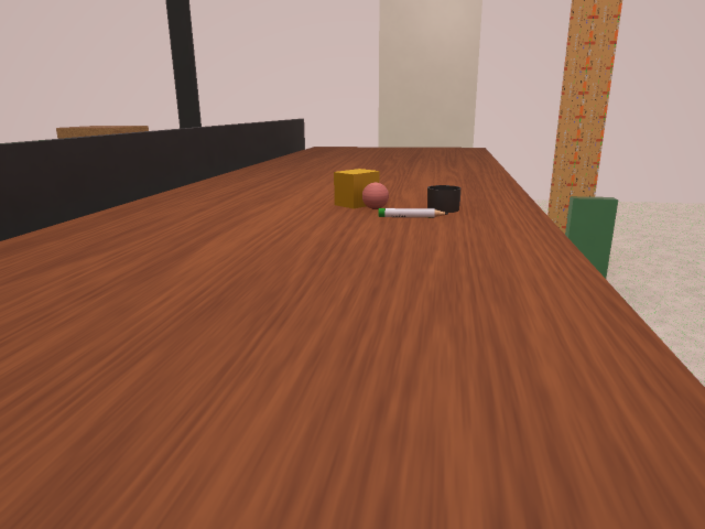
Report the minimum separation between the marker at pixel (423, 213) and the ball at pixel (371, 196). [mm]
33

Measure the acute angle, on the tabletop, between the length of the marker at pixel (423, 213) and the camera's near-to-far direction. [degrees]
83

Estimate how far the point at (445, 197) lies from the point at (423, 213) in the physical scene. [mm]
52

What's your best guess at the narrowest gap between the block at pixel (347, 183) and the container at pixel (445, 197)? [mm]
82

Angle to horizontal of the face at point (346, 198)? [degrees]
90

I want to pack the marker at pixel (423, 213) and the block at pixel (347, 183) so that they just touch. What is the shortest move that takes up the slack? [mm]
65

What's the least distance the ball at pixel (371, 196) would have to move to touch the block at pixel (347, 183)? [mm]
5

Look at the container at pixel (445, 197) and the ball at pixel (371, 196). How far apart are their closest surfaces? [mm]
57

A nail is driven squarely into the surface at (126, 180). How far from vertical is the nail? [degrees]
90

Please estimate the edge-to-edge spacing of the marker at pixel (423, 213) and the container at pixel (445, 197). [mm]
30

